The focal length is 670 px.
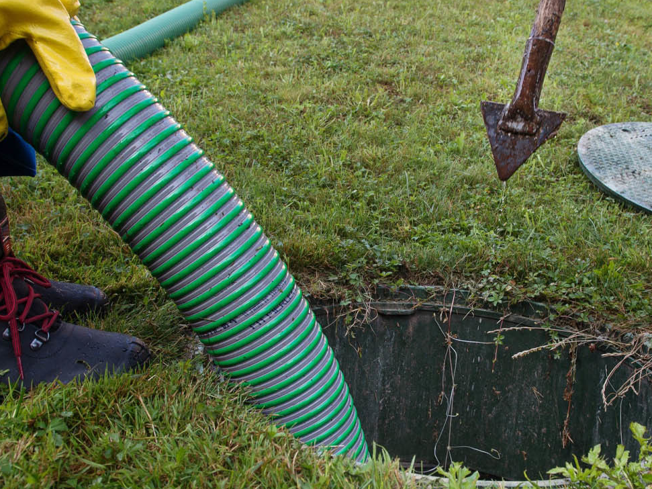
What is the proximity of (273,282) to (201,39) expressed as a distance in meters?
3.44

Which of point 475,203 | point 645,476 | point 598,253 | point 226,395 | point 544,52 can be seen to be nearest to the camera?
point 645,476

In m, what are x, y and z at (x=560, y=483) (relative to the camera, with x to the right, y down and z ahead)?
(0.48, 0.48, 1.30)

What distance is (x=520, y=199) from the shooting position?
265cm

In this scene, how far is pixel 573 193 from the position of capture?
2728 mm

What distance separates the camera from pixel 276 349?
1.45m

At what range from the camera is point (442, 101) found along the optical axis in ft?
11.9

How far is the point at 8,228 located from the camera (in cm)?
165

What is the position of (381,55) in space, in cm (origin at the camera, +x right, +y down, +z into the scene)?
(36, -121, 426)

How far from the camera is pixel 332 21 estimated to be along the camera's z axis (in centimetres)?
492

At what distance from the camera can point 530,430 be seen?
2344 millimetres

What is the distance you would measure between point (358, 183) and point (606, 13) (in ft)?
14.3

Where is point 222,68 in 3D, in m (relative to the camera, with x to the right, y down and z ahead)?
(-0.59, -1.02, 4.00)

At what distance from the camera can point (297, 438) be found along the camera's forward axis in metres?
1.36

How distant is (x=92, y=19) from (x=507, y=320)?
4310mm

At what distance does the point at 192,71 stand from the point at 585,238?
2.53m

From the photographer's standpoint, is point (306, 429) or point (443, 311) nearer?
point (306, 429)

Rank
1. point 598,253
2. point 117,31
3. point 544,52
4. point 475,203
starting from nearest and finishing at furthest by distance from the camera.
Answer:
point 544,52 < point 598,253 < point 475,203 < point 117,31

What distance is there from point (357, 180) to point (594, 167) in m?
1.08

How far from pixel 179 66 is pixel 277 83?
0.67m

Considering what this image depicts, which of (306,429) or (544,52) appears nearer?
(306,429)

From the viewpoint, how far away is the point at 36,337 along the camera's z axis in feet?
4.97

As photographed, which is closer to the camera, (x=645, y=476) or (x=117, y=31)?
(x=645, y=476)
